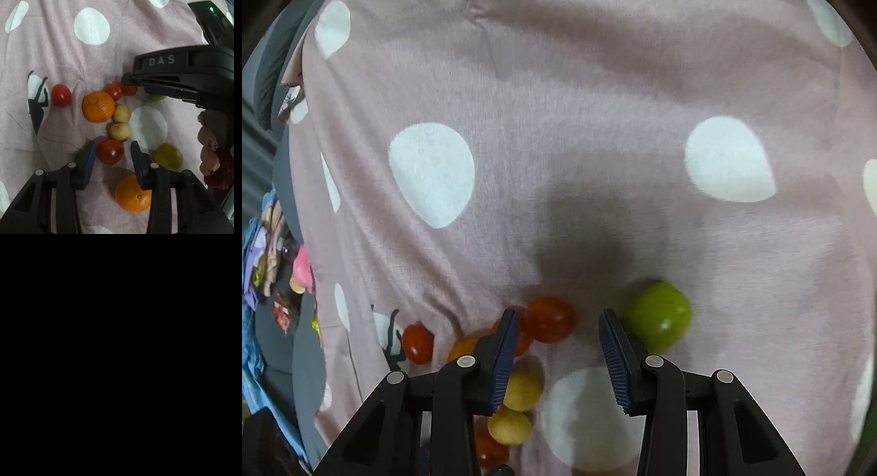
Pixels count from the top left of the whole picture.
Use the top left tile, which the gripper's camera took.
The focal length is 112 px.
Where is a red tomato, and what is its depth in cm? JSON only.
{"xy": [110, 151], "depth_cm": 11.4}
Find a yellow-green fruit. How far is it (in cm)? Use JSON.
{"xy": [169, 156], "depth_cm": 12.5}
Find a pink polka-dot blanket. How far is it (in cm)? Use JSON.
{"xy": [42, 42], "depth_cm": 10.9}
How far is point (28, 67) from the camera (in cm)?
10.5
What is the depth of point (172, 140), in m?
0.154
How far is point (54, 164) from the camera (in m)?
0.090
